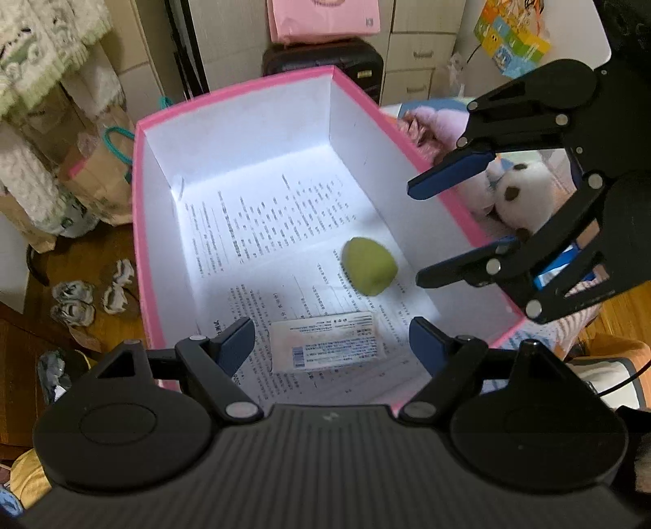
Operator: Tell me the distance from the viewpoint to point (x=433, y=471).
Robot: 0.041 m
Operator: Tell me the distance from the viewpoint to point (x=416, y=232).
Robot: 0.246 m
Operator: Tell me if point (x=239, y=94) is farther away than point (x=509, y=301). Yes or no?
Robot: Yes
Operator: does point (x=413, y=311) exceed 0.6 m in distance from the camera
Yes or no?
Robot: No
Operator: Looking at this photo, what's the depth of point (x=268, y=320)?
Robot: 0.251 m
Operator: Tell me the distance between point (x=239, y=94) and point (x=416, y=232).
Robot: 0.205 m
